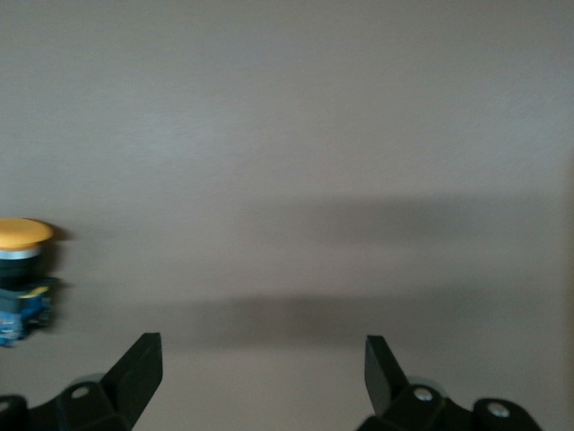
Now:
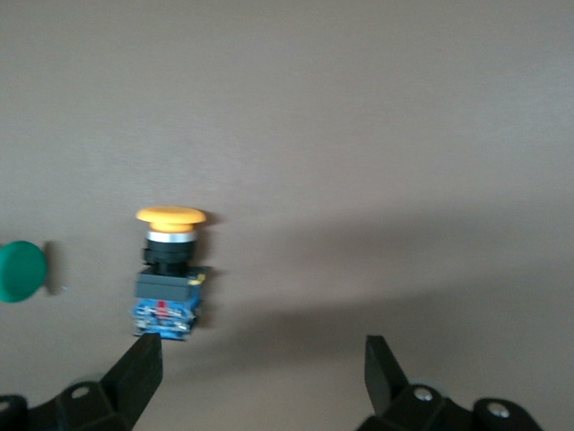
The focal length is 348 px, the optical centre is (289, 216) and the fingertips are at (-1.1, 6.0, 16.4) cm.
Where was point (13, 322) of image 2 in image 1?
out of view
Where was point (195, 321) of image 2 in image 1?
[36, 327]
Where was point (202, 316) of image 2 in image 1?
[48, 321]
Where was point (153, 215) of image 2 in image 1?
out of view
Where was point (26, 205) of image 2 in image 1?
out of view
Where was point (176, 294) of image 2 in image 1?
[5, 306]
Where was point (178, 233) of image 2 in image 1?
[14, 251]
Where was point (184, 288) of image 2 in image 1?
[12, 301]
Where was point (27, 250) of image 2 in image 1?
out of view
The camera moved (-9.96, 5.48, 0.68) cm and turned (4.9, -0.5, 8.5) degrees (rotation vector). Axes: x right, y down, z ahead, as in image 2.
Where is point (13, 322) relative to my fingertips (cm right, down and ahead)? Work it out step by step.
In image 1: out of view, so can't triangulate
Depth by eye ≈ 24.2 cm
Right of the camera ≈ -19.4 cm
Down from the camera ≈ 7.4 cm
From the fingertips = (right, down, depth) − fingertips = (-19.4, 7.4, 24.2) − (-1.1, 6.0, 16.4) = (-18.3, 1.4, 7.8) cm
Between the fingers? no
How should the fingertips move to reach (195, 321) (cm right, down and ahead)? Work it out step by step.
In image 1: (36, 327)
Lens distortion: small
With the camera's turn undone = (36, 327) rotated by (-4.9, 0.5, -8.5) degrees = (53, 398)
Parallax in x = 53 − 195 = -142 px
Pixels from centre = 53 − 289 = -236 px
Depth = (focal length × move right − pixels from centre × move ahead) ÷ parallax = (348 × (-9.96) − (-236) × 0.68) ÷ (-142) = (-3466.08 − (-160.48)) ÷ (-142) = -3305.6 ÷ (-142) = 23.3 cm
Right of the camera = (x − centre x) × depth ÷ focal length = (195 − 289) × 23.3 ÷ 348 = -6.3 cm
Down from the camera = (y − centre y) × depth ÷ focal length = (321 − 216) × 23.3 ÷ 348 = 7.0 cm
From the fingertips = (right, down, depth) − fingertips = (-6.3, 7.0, 23.3) − (-1.1, 6.0, 16.4) = (-5.2, 1.0, 6.9) cm
Between the fingers? no
